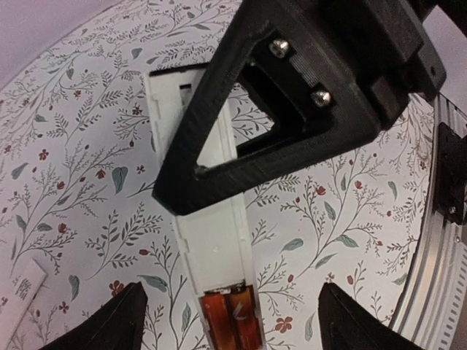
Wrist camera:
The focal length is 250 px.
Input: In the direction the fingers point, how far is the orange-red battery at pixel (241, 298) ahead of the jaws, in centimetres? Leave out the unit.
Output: 0.6
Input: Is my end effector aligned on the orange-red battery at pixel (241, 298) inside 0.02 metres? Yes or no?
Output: Yes.
